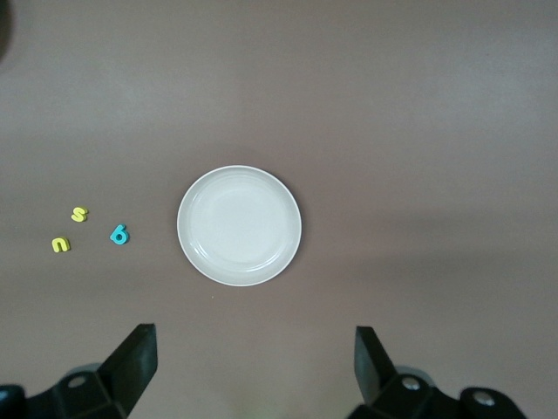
When you look at this picture and think about how far things are from the camera, which would you say is nearer, the spot at pixel (65, 298) or the spot at pixel (46, 18)?
=> the spot at pixel (46, 18)
How far is it from the spot at pixel (248, 127) over to the spot at pixel (234, 238) in millimeters?
=> 183 mm
Give the depth of the spot at pixel (291, 257) relative to the camera. Measure in millimeters.
=> 546 mm
So how far away from us is the spot at pixel (234, 238) in this picture in millimeters?
=> 563 mm
Estimate the distance between the camera and the spot at pixel (488, 162). Measure in millimeters.
=> 537 mm
For this image, determine the depth of the spot at pixel (248, 127). Measure in millimeters.
=> 531 mm
Find the distance between the spot at pixel (227, 189) and the camera. Measure in millimeters.
=> 546 mm
